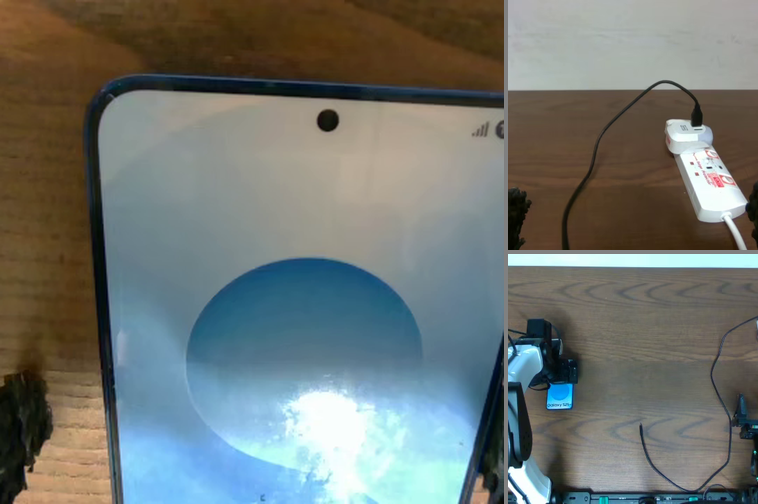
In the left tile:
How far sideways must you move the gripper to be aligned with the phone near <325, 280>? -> right by 1.2 centimetres
